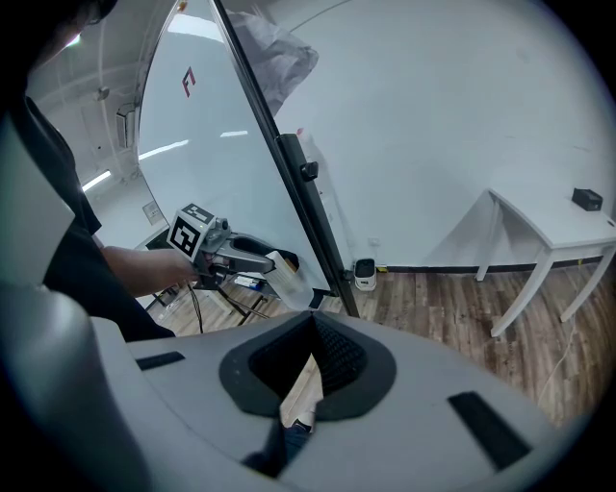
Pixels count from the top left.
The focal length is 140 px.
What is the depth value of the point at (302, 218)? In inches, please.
Approx. 9.4 inches.
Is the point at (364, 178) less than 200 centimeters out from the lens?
Yep.
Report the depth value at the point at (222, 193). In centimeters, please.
Approx. 30.0 centimeters.
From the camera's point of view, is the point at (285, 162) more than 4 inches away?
Yep.
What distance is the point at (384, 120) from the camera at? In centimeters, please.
Approx. 63.6 centimeters.
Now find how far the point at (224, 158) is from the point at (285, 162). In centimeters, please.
Approx. 15.6 centimeters.
